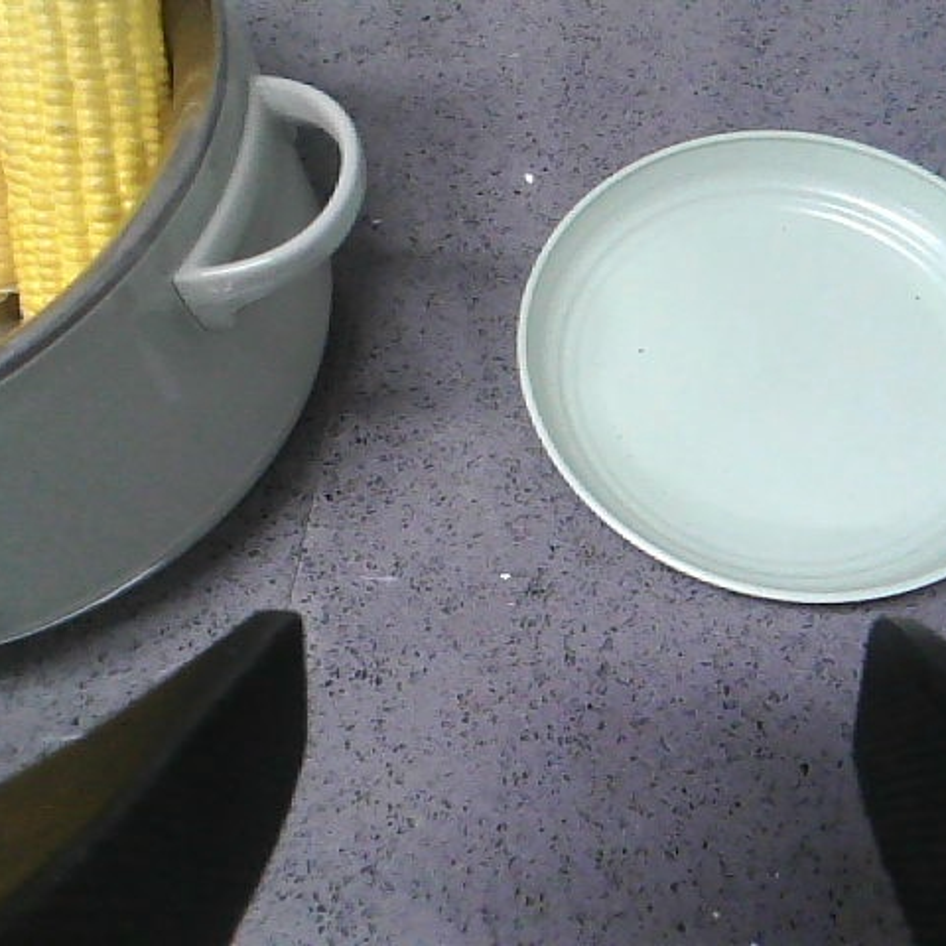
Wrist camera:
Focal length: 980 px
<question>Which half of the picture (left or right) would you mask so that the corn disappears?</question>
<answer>left</answer>
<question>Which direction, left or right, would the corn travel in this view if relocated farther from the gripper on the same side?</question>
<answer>left</answer>
